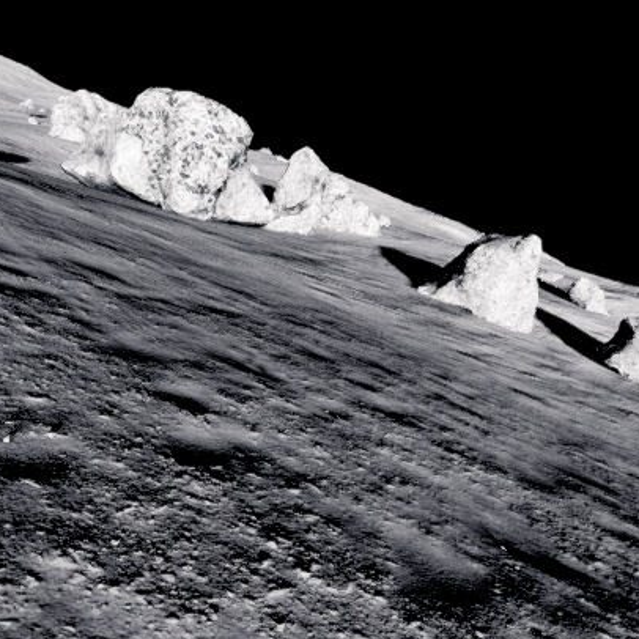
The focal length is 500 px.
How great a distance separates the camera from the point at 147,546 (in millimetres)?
3048

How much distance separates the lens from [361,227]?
47.2 meters

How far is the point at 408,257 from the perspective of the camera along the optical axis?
1544 inches

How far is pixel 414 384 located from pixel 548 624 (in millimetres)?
6417

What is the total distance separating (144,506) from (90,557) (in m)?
0.63

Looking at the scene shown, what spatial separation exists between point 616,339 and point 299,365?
70.6 feet

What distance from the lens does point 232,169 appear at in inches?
1260

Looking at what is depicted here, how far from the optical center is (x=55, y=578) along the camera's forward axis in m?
2.56

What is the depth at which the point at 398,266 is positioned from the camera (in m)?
34.5

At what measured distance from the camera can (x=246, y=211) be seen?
35.0 metres

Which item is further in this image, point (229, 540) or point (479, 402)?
point (479, 402)

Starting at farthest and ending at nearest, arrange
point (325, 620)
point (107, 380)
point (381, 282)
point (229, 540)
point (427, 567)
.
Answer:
point (381, 282)
point (107, 380)
point (427, 567)
point (229, 540)
point (325, 620)

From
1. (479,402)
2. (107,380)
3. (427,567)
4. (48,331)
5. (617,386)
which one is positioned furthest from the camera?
(617,386)

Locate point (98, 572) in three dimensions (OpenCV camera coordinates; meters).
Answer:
(-1.20, 1.36, 2.71)

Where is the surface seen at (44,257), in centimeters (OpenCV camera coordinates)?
(-492, -112, 872)

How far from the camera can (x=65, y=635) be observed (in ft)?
7.53

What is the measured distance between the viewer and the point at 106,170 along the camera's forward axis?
31113mm

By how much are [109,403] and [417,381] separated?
24.3 feet

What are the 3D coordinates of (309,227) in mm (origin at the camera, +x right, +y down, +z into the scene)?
(-890, -7581, 40937)

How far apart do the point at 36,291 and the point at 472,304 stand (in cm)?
2209

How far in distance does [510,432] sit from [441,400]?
4.44ft

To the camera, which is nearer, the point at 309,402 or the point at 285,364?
the point at 309,402

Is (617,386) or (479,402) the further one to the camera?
(617,386)
